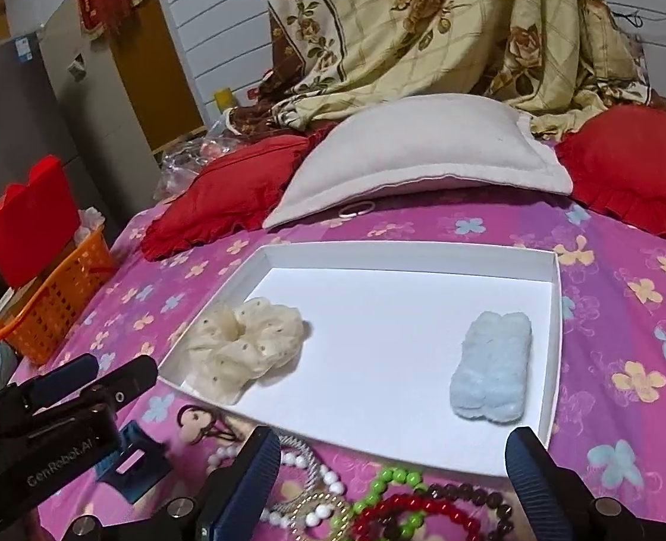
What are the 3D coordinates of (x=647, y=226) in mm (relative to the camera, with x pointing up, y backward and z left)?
(73, -309, -357)

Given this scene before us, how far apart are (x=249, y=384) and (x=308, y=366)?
58 millimetres

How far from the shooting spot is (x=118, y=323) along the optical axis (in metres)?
0.52

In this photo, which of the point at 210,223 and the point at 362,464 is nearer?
the point at 362,464

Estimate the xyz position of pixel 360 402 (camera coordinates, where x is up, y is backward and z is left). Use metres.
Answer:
(-0.098, -0.259, -0.019)

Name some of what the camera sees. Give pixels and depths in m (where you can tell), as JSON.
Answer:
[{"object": "white bead bracelet", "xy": [323, 512]}, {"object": "blue hair clip", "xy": [135, 460]}, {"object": "pale blue fluffy band", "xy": [495, 371]}, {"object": "shallow white box", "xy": [554, 332], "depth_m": 0.227}, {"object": "cream dotted scrunchie", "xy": [245, 344], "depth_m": 0.303}]

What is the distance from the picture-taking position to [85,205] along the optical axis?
1.29 meters

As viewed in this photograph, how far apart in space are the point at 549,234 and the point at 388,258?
18.5 centimetres

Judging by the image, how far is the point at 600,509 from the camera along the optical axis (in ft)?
0.17

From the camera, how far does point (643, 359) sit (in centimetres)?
19.6

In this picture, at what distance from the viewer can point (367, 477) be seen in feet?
0.69

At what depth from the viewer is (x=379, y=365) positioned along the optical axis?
11.09 inches

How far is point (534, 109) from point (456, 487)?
3.141 ft

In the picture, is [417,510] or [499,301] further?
[499,301]

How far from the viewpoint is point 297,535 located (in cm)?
17.7

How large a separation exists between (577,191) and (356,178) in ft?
0.96

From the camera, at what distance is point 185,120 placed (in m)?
1.33

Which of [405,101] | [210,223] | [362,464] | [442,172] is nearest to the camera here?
[362,464]
